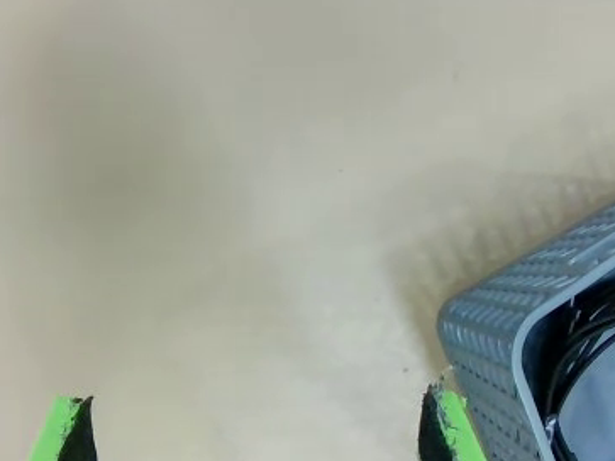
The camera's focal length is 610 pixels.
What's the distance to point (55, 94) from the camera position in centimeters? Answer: 34.0 centimeters
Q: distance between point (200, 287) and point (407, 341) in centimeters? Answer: 13.1 centimeters
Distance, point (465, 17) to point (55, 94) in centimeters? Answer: 26.4 centimeters
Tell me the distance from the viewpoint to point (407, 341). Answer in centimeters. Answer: 37.2 centimeters
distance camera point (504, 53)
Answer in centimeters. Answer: 38.1 centimeters
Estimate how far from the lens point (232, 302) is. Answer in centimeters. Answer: 35.6 centimeters
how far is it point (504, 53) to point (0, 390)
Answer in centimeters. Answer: 38.8 centimeters
